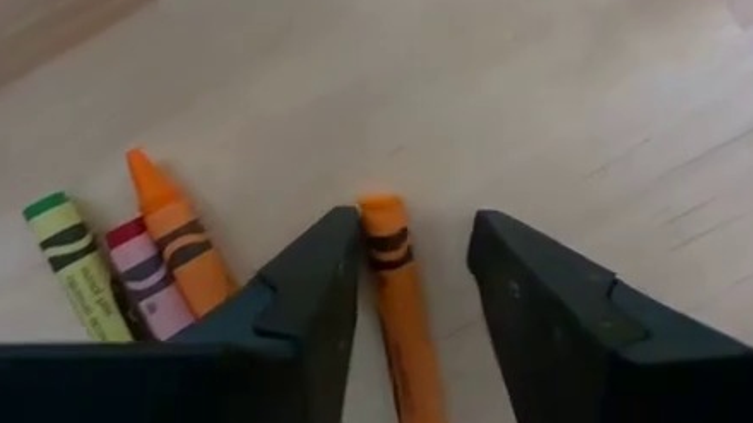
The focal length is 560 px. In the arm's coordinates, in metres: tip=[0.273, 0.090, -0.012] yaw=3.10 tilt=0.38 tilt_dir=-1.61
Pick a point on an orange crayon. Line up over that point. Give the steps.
Orange crayon: pixel (409, 348)
Going straight down, the gripper lands at: (422, 230)
Gap right in the image ≈ -0.002 m
Gap up in the image ≈ -0.022 m
Image right, in the arm's axes = (cos(yaw), sin(yaw)) = (cos(3.10), sin(3.10)) = (-0.999, 0.042)
Image up, in the arm's axes = (-sin(yaw), cos(yaw)) = (-0.042, -0.999)
Move = gap right × image right + gap up × image up = -0.002 × (-0.999, 0.042) + (-0.022) × (-0.042, -0.999) = (0.003, 0.022) m
Goal = tip + move = (0.273, 0.090) + (0.003, 0.022) = (0.276, 0.112) m
Distance to move = √(0.003² + 0.022²) = 0.022 m
Already lined up (within 0.02 m)? 0.022 ≥ 0.02, so no
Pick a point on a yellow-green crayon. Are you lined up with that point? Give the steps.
Yellow-green crayon: pixel (52, 216)
Going straight down, the gripper lands at: (422, 230)
Gap right in the image ≈ -0.071 m
Gap up in the image ≈ 0.003 m
Image right, in the arm's axes = (cos(yaw), sin(yaw)) = (cos(3.10), sin(3.10)) = (-0.999, 0.042)
Image up, in the arm's axes = (-sin(yaw), cos(yaw)) = (-0.042, -0.999)
Move = gap right × image right + gap up × image up = -0.071 × (-0.999, 0.042) + 0.003 × (-0.042, -0.999) = (0.071, -0.006) m
Goal = tip + move = (0.273, 0.090) + (0.071, -0.006) = (0.344, 0.084) m
Distance to move = √(0.071² + (-0.006)²) = 0.071 m
Lined up (within 0.02 m)? 0.071 ≥ 0.02, so no
